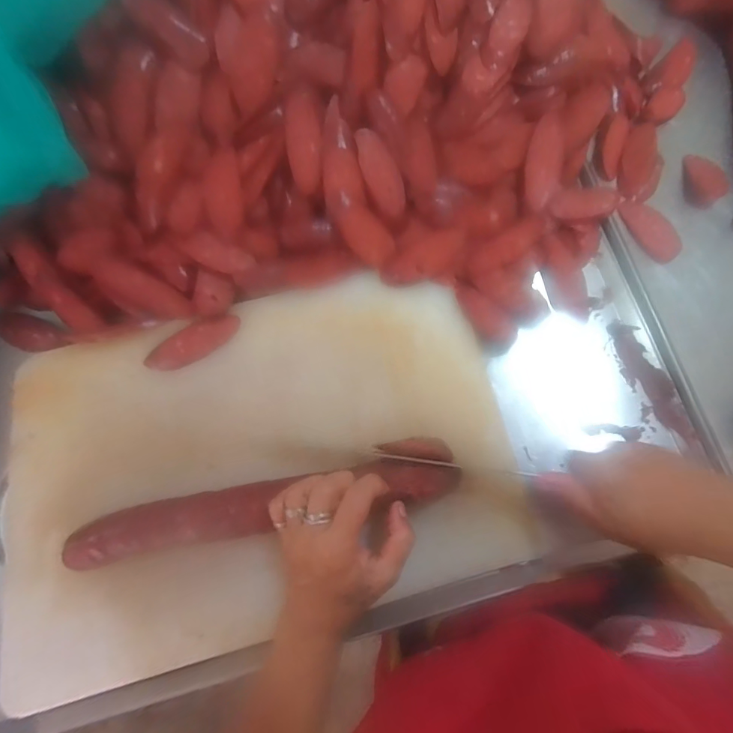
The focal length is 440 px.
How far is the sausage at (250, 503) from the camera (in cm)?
36.1
